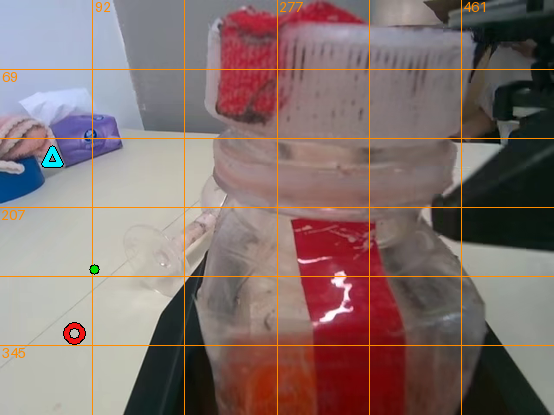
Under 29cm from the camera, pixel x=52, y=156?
no
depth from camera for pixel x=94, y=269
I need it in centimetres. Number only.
32.9
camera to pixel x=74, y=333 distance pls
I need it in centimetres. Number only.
25.9
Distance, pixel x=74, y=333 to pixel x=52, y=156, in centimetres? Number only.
41.7
